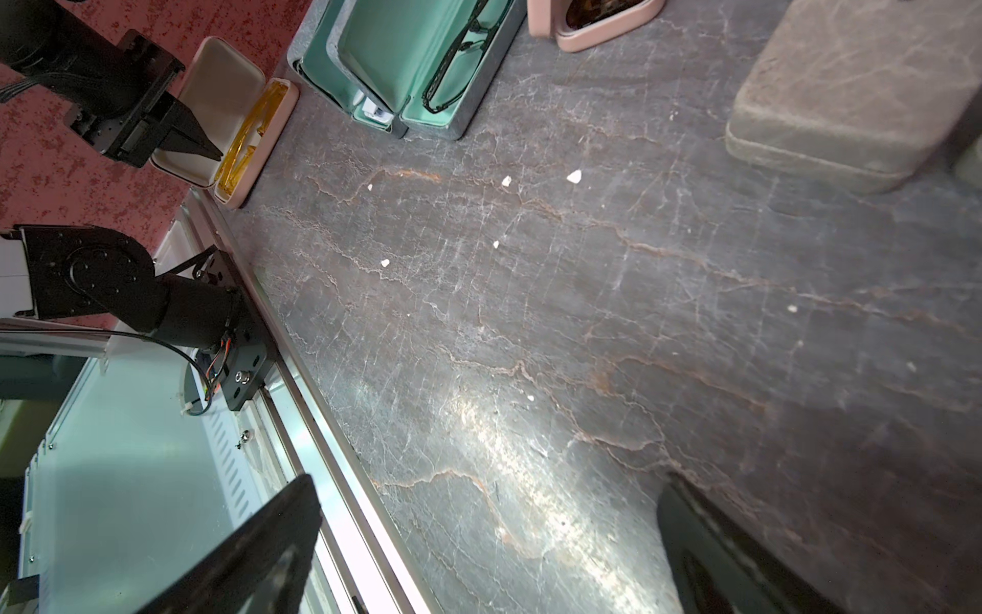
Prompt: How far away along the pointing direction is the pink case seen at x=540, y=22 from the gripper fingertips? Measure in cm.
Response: 20 cm from the fingertips.

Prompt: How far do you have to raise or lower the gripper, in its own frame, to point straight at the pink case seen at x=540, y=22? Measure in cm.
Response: Move the gripper 14 cm up.

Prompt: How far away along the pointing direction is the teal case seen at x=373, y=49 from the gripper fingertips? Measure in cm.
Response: 25 cm from the fingertips.

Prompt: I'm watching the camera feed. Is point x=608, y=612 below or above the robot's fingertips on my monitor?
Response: In the photo, point x=608, y=612 is below the robot's fingertips.

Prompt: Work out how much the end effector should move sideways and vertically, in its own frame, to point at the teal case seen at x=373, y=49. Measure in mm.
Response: Shift 87 mm left and 131 mm up.

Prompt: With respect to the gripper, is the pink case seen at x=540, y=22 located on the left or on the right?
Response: Going by the photo, right.

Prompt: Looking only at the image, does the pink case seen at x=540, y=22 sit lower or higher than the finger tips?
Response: In the image, the pink case seen at x=540, y=22 appears higher than the finger tips.

